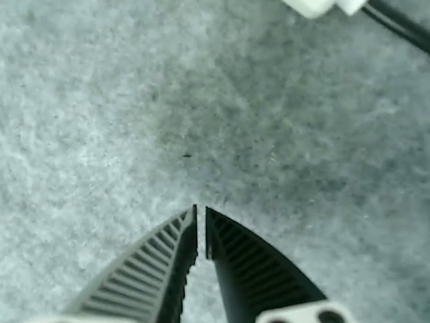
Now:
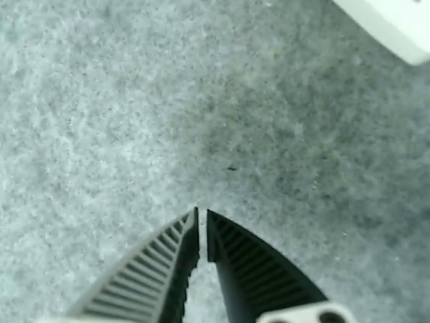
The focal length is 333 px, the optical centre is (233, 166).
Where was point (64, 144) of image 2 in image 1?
[20, 161]
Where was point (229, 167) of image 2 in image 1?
[184, 155]
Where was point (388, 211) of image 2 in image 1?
[350, 170]
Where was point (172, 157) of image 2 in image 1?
[128, 154]
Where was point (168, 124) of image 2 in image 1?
[116, 121]
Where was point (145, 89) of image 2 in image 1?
[85, 90]
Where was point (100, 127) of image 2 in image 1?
[50, 137]
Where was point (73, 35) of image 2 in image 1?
[3, 47]
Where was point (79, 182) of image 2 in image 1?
[43, 196]
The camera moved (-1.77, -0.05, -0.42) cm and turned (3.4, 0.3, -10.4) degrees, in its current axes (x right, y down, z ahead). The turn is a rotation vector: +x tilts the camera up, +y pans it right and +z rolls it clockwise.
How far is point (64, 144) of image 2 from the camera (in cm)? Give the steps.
In image 1: (20, 161)
Lens distortion: small
Without the rotation = (20, 161) rotated by (-3.4, -0.3, 10.4) degrees = (21, 142)
Parallax in x = 21 − 64 = -43 px
Pixels from centre = 21 − 233 = -212 px
Depth = (focal length × move right − pixels from centre × move ahead) / parallax = (333 × (-1.77) − (-212) × (-0.42)) / (-43) = (-589.41 − 89.04) / (-43) = -678.45 / (-43) = 15.8 cm
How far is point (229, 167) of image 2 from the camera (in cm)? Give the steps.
In image 1: (184, 155)
Lens distortion: small
Without the rotation = (184, 155) rotated by (-3.4, -0.3, 10.4) degrees = (183, 166)
Parallax in x = 183 − 229 = -46 px
Pixels from centre = 183 − 233 = -50 px
Depth = (focal length × move right − pixels from centre × move ahead) / parallax = (333 × (-1.77) − (-50) × (-0.42)) / (-46) = (-589.41 − 21) / (-46) = -610.41 / (-46) = 13.3 cm
